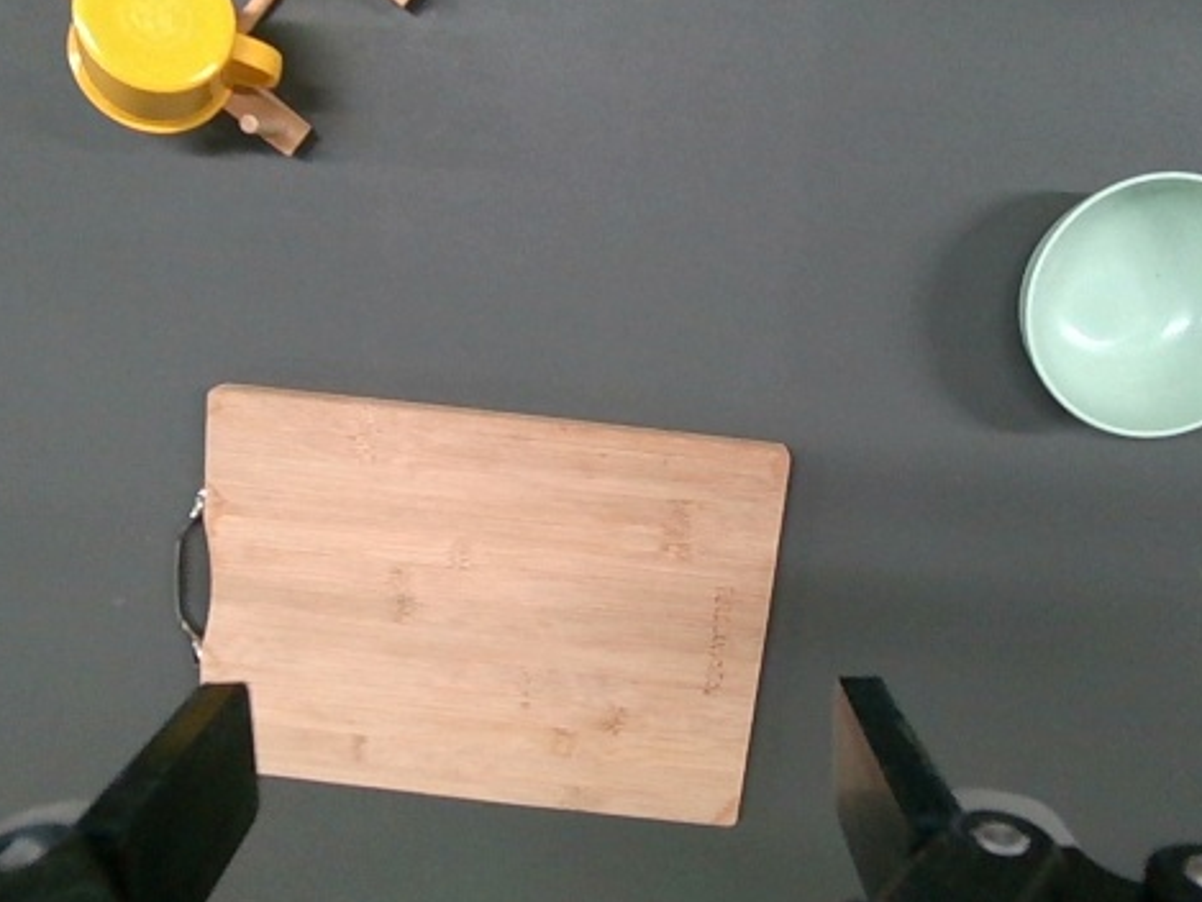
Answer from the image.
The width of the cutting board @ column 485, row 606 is 32.5 centimetres.
